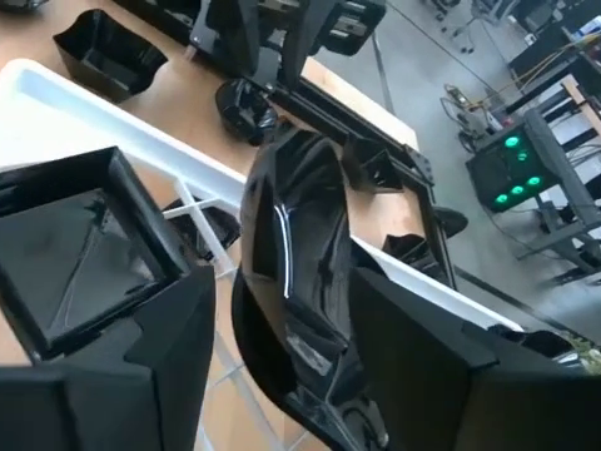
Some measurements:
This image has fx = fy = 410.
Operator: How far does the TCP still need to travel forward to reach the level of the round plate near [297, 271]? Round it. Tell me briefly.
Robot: That'd be 1 cm.
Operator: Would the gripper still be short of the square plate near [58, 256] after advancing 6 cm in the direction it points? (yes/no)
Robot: no
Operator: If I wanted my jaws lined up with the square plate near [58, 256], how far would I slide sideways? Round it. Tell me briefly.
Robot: Probably 7 cm to the left.
